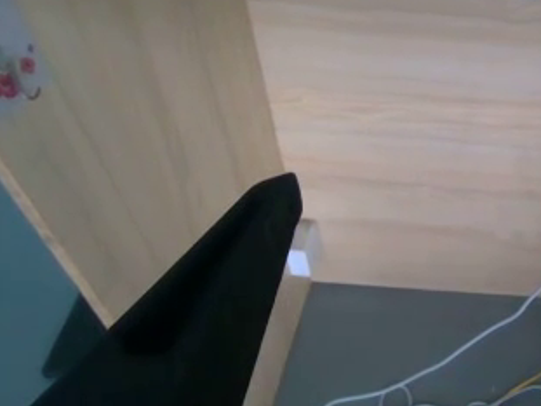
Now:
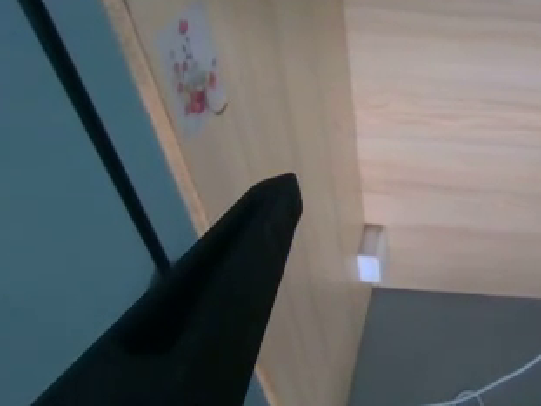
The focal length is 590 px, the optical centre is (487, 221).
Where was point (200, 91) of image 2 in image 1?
[6, 75]
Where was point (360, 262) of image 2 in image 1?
[290, 256]
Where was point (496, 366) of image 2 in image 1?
[427, 359]
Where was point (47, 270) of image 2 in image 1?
out of view
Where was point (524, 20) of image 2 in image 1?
[422, 12]
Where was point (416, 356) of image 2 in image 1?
[348, 349]
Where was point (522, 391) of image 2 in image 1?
[451, 383]
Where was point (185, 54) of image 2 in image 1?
out of view
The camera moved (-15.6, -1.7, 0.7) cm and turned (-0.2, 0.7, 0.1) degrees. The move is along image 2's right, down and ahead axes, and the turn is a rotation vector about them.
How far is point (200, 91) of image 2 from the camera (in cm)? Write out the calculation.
In image 1: (6, 75)
Lens distortion: small
Corrected for the turn = (6, 75) rotated by (0.2, -0.7, -0.1) degrees = (-7, 72)
Shift in x = -7 - 200 = -207 px
Pixels from centre = -7 - 487 = -494 px
Depth = (focal length × move right - pixels from centre × move ahead) / shift = (590 × (-15.6) - (-494) × 0.7) / (-207) = (-9204 - (-345.8)) / (-207) = -8858.2 / (-207) = 42.8 cm
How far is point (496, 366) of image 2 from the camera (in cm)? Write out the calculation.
In image 1: (427, 359)
Lens distortion: small
Corrected for the turn = (427, 359) rotated by (0.2, -0.7, -0.1) degrees = (420, 357)
Shift in x = 420 - 496 = -76 px
Pixels from centre = 420 - 487 = -67 px
Depth = (focal length × move right - pixels from centre × move ahead) / shift = (590 × (-15.6) - (-67) × 0.7) / (-76) = (-9204 - (-46.9)) / (-76) = -9157.1 / (-76) = 120.5 cm
